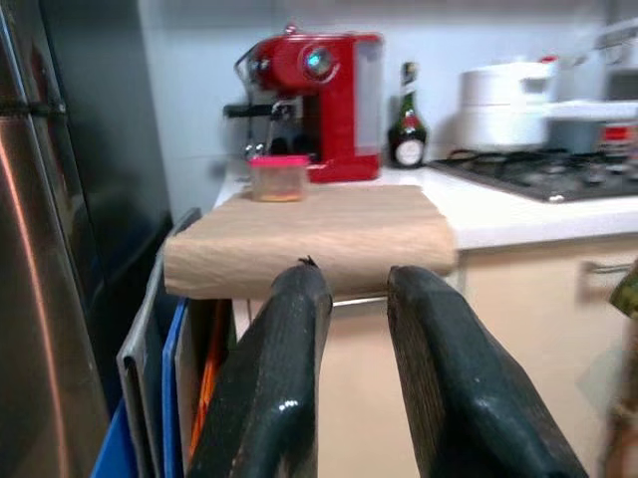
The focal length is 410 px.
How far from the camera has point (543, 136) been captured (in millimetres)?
875

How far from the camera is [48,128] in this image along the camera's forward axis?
16.23 inches

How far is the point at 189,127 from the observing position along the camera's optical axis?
967mm

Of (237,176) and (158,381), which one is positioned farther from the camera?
(237,176)

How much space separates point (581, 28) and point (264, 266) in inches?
44.31

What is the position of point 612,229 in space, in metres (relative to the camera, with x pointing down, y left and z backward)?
(-0.014, -0.410, -0.569)

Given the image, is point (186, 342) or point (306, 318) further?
point (186, 342)

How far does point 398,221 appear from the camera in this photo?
530 mm

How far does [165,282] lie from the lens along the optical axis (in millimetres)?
484

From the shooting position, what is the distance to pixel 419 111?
1059mm

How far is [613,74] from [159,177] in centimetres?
106.6

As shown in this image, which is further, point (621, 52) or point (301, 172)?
point (621, 52)

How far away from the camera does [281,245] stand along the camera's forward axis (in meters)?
0.483

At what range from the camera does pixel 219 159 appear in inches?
39.62

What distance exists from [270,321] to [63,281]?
0.443 meters

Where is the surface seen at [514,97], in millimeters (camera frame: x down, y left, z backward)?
(-294, -398, -832)

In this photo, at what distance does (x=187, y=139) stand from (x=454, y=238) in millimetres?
713

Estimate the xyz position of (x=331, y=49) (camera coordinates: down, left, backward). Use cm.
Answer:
(-35.9, -1.9, -76.3)

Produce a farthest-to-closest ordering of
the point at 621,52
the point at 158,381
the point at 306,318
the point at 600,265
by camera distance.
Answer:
the point at 621,52 → the point at 600,265 → the point at 158,381 → the point at 306,318

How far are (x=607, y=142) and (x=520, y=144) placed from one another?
0.805ft

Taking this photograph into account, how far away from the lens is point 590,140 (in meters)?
0.956

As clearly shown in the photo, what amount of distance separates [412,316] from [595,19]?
1.359 metres

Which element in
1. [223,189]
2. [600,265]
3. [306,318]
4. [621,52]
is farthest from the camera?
[621,52]
